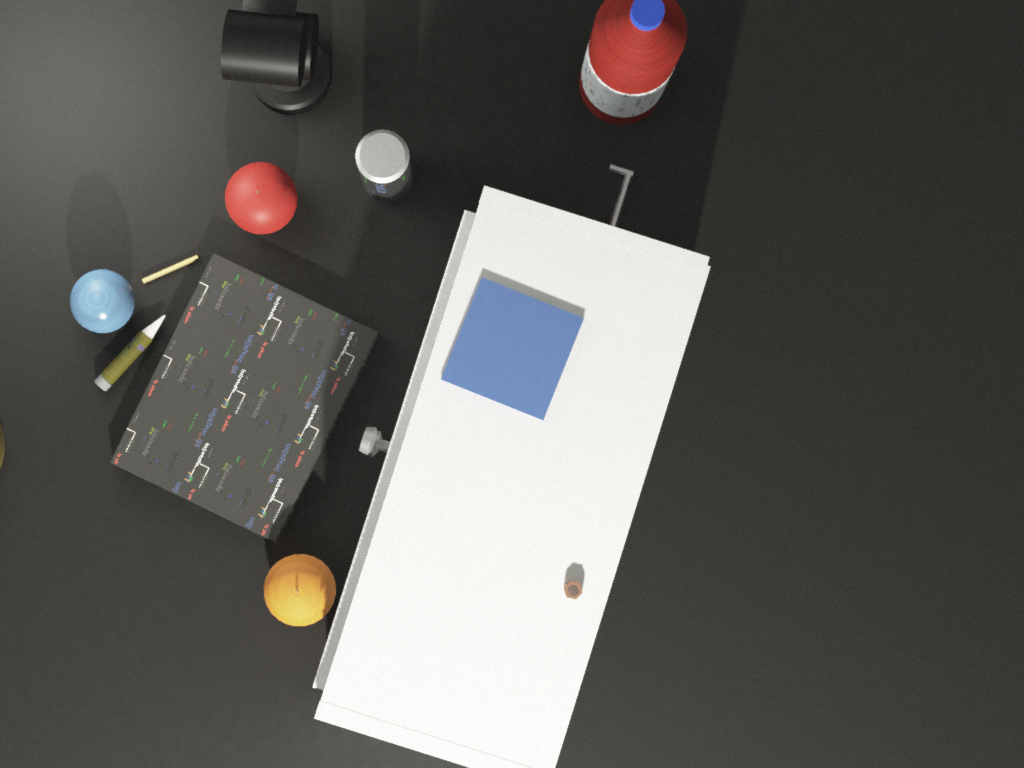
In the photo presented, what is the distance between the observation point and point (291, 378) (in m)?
2.03

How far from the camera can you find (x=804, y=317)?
2.07 metres

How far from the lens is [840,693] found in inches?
80.55

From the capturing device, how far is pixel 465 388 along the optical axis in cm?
184.7

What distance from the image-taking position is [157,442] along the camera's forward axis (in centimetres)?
202.2

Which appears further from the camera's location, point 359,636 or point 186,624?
point 186,624

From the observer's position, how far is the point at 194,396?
202.6cm

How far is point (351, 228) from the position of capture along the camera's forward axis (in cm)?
206.3

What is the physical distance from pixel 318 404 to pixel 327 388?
19 millimetres

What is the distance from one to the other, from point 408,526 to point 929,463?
0.58 meters

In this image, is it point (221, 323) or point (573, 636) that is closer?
point (573, 636)

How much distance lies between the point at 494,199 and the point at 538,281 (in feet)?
0.29

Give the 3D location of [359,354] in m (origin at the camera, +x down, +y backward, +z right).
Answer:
(-0.030, -2.033, -0.157)

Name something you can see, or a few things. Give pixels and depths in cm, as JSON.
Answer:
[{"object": "box", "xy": [244, 397], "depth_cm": 202.7}]

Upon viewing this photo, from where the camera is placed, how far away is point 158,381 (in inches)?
79.77

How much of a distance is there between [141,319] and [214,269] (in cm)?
9.5

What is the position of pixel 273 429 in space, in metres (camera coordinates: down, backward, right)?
(0.047, -2.026, -0.245)
